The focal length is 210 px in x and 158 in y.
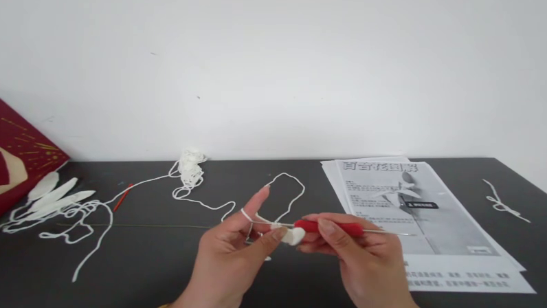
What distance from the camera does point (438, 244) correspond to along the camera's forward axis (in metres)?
0.323

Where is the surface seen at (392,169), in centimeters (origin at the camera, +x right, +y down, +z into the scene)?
(26.7, 4.5, 46.0)

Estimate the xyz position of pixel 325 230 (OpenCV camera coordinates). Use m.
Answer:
(0.050, 0.096, 0.201)

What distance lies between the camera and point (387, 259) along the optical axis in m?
0.180

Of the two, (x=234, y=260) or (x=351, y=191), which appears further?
(x=351, y=191)

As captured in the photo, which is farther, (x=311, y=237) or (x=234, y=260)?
(x=311, y=237)

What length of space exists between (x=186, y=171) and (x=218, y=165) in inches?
2.70

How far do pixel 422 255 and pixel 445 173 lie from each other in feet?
0.863

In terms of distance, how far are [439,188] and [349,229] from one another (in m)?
0.346

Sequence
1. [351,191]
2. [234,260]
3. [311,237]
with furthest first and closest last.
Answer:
1. [351,191]
2. [311,237]
3. [234,260]

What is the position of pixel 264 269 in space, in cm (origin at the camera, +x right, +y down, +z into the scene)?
(-1.3, 24.3, 34.3)

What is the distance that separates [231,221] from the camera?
212 mm

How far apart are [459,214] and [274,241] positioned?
1.208ft

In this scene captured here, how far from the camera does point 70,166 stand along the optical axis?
1.515 ft

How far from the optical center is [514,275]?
0.286 m

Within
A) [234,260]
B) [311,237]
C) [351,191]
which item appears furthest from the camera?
[351,191]

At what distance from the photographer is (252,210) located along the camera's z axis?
22.2 centimetres

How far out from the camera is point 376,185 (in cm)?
41.8

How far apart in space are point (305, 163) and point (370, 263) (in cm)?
31.1

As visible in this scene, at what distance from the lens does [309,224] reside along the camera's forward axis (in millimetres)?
214

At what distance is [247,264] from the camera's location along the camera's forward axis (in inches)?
7.06

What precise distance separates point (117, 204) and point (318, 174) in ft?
1.231
